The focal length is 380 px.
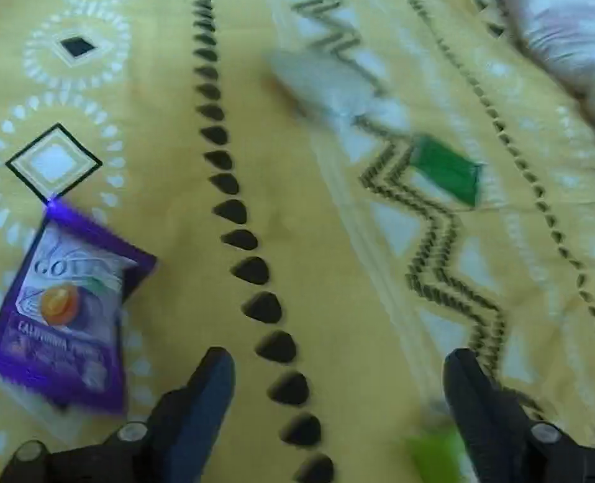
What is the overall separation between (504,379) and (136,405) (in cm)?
21.1

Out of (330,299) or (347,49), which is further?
(347,49)

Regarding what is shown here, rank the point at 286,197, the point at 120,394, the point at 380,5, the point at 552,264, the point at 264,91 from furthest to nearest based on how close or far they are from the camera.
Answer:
the point at 380,5, the point at 552,264, the point at 264,91, the point at 286,197, the point at 120,394

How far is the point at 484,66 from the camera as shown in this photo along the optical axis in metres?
0.465

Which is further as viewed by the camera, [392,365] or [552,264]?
[552,264]

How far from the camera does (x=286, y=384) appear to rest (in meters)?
0.156

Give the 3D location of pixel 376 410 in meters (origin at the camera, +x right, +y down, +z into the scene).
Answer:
(0.036, 0.080, 0.166)

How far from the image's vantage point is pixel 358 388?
6.64 inches

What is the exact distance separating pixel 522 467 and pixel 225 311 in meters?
0.130

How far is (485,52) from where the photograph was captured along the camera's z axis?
480 millimetres

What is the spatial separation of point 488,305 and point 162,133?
0.232 metres

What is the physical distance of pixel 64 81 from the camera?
0.180m

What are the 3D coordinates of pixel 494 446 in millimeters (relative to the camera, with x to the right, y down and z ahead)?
(43, 46, 68)

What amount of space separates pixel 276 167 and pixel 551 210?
31.8 centimetres

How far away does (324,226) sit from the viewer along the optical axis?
21.4cm

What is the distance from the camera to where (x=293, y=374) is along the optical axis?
159 mm

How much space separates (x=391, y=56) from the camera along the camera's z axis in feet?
1.200

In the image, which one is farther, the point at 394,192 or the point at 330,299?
the point at 394,192

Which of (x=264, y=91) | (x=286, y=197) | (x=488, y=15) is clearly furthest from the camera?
(x=488, y=15)

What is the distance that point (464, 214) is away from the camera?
10.86 inches

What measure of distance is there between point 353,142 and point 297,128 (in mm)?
45

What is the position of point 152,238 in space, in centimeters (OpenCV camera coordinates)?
(-6.5, -0.2, 16.3)

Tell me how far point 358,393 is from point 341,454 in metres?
0.031
